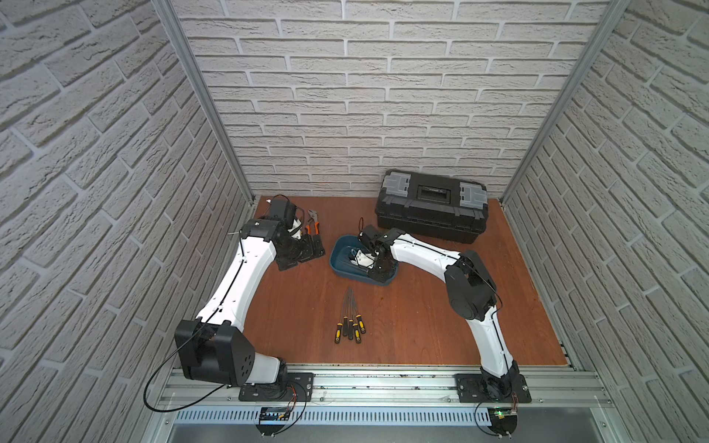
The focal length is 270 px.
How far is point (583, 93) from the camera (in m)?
0.832
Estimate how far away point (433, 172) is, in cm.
116.2
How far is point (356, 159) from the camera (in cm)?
111.6
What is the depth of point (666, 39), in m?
0.596
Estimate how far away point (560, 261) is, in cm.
91.7
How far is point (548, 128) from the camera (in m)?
0.958
